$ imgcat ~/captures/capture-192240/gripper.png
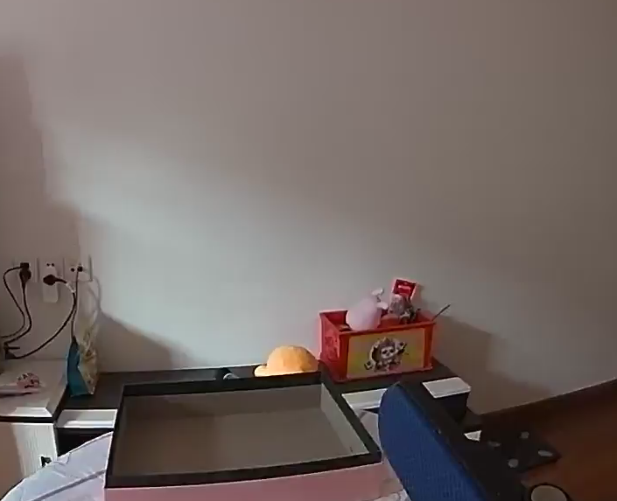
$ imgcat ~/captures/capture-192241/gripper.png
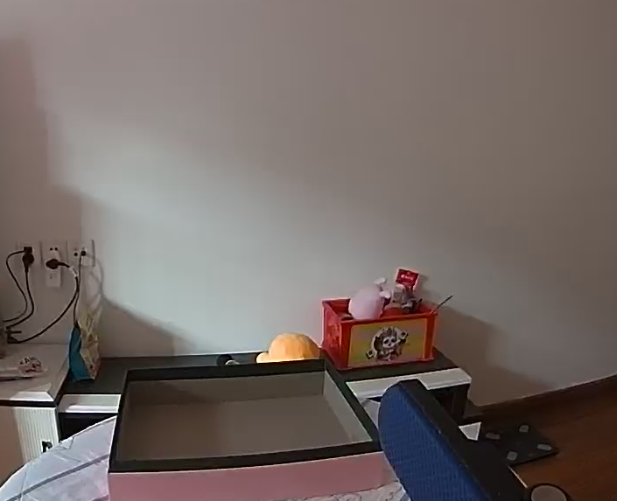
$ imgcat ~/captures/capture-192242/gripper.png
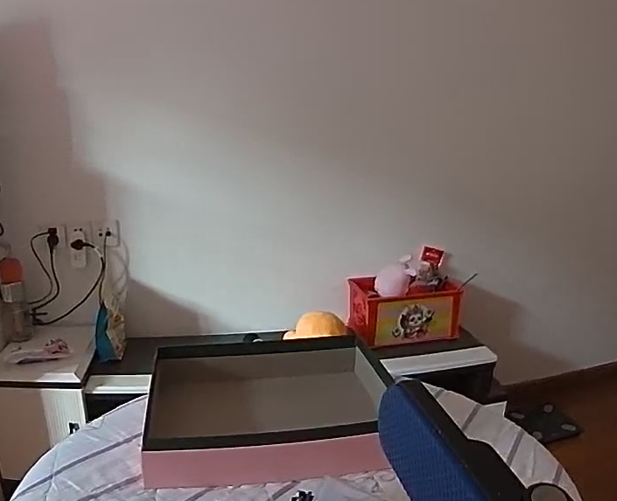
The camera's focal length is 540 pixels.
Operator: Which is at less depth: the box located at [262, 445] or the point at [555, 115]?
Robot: the box located at [262, 445]
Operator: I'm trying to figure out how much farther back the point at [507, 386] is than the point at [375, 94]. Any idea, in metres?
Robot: 0.32 metres
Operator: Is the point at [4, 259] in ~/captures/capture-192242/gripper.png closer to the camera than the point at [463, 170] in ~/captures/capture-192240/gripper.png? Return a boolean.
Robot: true
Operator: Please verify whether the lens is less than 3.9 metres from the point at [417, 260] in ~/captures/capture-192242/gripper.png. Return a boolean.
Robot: true
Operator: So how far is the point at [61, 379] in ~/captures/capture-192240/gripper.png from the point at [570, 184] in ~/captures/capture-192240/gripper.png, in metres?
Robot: 2.01 metres
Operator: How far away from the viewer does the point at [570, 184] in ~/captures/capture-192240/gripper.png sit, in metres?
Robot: 2.03 metres
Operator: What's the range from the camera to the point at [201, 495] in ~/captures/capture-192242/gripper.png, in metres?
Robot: 0.48 metres
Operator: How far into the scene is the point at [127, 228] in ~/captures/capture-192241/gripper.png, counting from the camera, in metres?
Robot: 1.61 metres
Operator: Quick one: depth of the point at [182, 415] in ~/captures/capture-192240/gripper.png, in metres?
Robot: 0.71 metres
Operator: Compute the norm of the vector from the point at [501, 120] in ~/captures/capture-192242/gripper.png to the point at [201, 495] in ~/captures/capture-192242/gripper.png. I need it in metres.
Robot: 1.73 metres
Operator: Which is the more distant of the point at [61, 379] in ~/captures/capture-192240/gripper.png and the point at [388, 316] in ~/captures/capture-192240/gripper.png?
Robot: the point at [388, 316] in ~/captures/capture-192240/gripper.png
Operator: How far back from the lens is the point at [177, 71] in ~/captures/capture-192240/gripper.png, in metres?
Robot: 1.59 metres
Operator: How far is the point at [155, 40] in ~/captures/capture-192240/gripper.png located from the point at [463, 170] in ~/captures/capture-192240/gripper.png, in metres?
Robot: 1.15 metres
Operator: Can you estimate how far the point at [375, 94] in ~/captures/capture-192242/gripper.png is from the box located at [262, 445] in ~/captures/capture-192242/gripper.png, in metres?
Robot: 1.43 metres
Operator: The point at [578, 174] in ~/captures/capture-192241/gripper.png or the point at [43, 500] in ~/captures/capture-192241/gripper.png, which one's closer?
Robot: the point at [43, 500] in ~/captures/capture-192241/gripper.png
